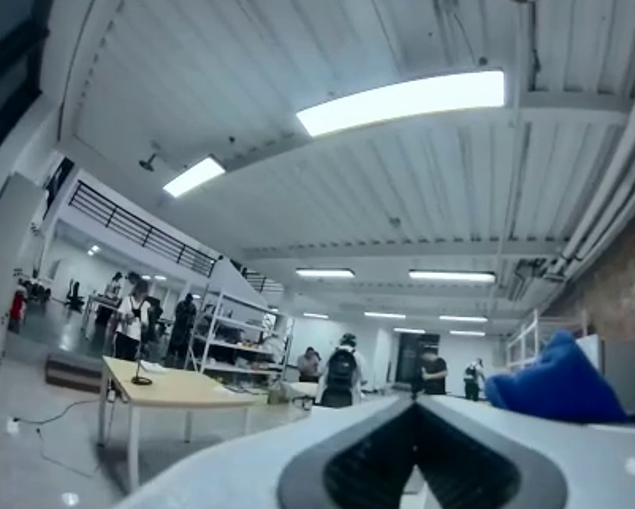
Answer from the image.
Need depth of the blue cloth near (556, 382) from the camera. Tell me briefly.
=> 7cm from the camera.
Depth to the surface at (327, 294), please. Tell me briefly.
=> The surface at (327, 294) sits about 514cm away.
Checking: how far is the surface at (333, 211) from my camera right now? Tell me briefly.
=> It's about 290cm away.
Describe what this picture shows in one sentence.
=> A wide-angle view from a gripper shows a large indoor workspace with several people, a wooden-topped table, metal shelving and a bunched blue item on a white surface.
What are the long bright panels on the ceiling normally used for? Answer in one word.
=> Lighting
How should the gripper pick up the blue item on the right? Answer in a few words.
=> Pinch a raised fold gently
